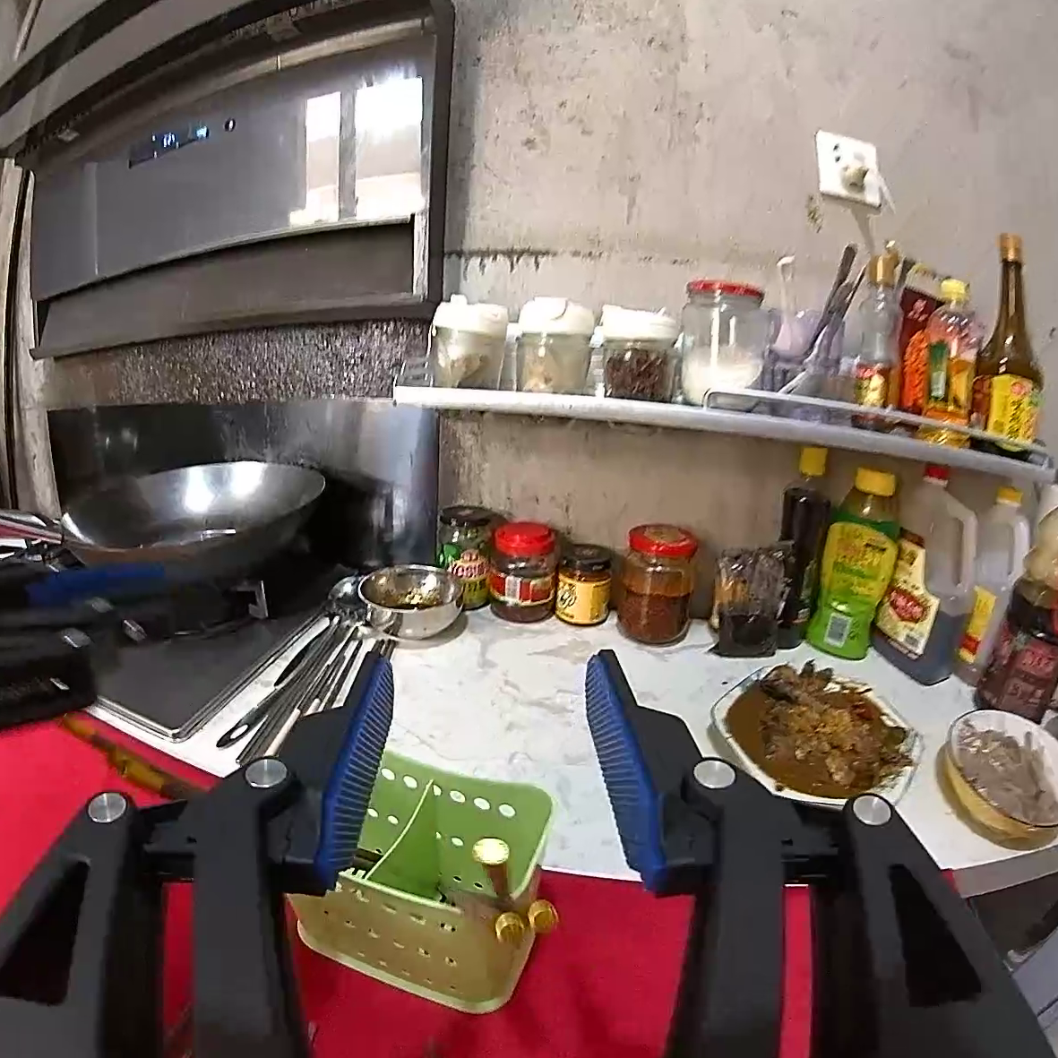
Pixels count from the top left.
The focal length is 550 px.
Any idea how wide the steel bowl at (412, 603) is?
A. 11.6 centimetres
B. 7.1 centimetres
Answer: A
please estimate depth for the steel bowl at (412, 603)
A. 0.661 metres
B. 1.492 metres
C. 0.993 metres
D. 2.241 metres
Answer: A
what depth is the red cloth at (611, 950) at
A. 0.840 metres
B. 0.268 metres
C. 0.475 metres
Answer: B
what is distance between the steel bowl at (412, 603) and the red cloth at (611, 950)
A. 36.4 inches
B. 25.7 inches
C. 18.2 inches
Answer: C
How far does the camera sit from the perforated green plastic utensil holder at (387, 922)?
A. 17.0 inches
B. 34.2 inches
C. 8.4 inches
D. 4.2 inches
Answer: C
